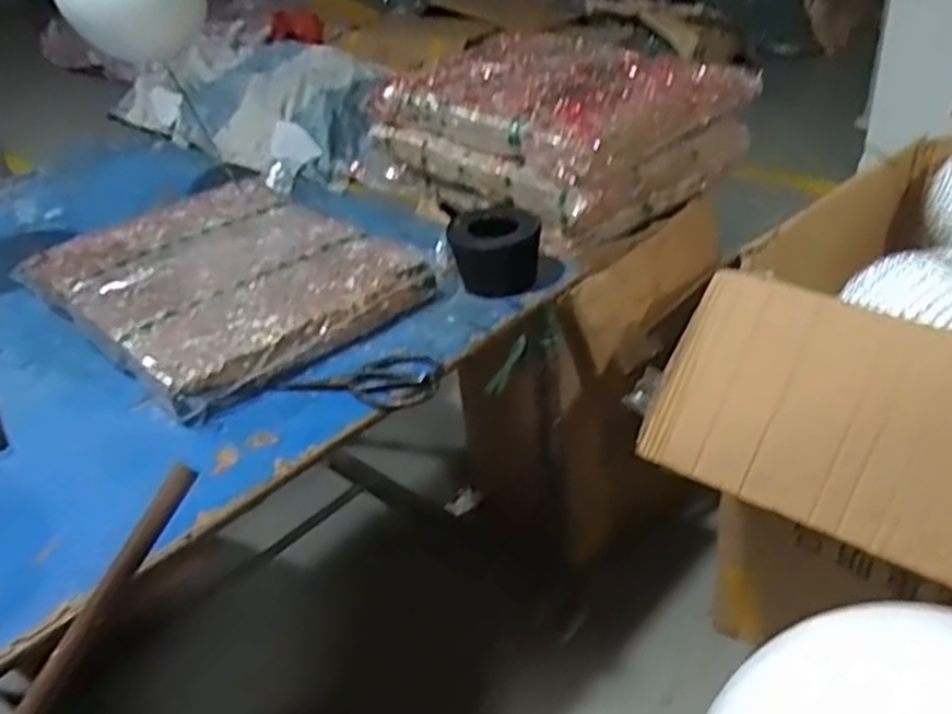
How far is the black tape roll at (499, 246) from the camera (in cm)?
103.8
